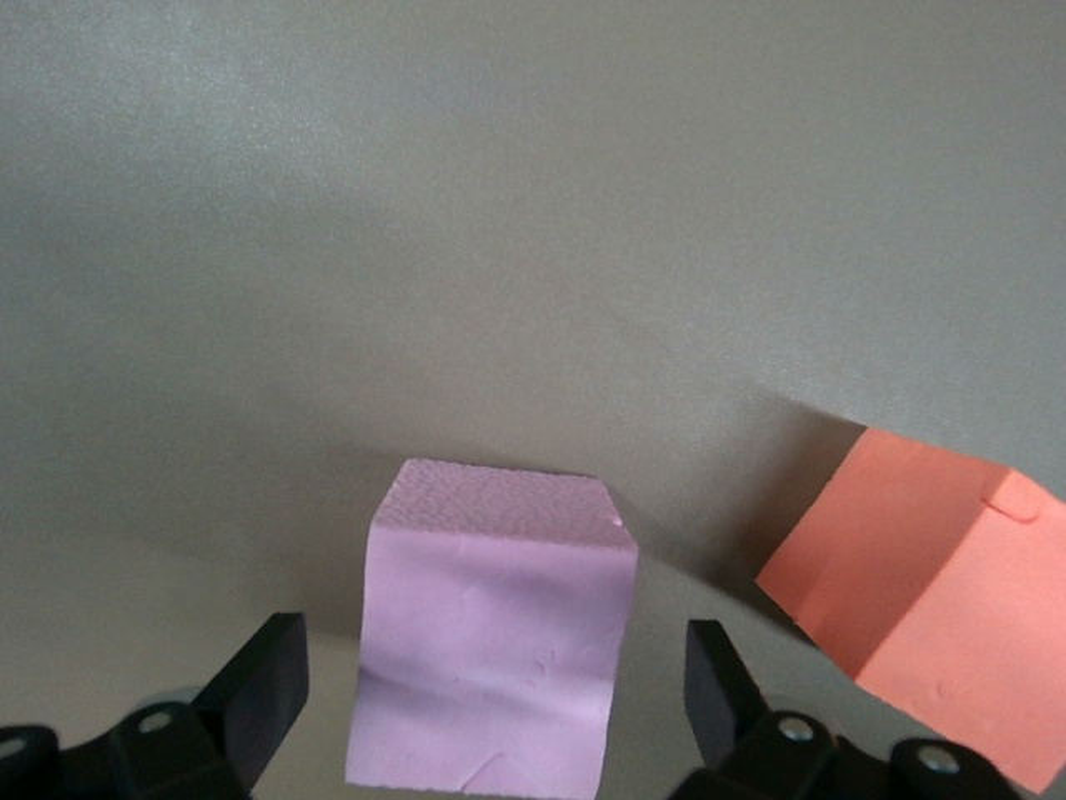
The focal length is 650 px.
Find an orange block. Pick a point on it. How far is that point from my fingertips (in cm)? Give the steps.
Where the fingertips would meet: at (497, 651), depth ≈ 16.4 cm
Orange block: at (933, 584), depth ≈ 14.8 cm
Forward = object depth - fingertip depth = 14.8 - 16.4 = -1.6 cm
Right of the fingertips ≈ 10.2 cm
Down from the fingertips ≈ -2.1 cm
Straight-line distance = sqrt(forward^2 + right^2 + down^2) = sqrt((-1.6)^2 + 10.2^2 + (-2.1)^2) = 10.5 cm
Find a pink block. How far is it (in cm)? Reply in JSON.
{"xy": [492, 640], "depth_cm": 14.1}
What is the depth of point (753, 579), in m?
0.209
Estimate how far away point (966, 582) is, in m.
0.148
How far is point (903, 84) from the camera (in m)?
0.188
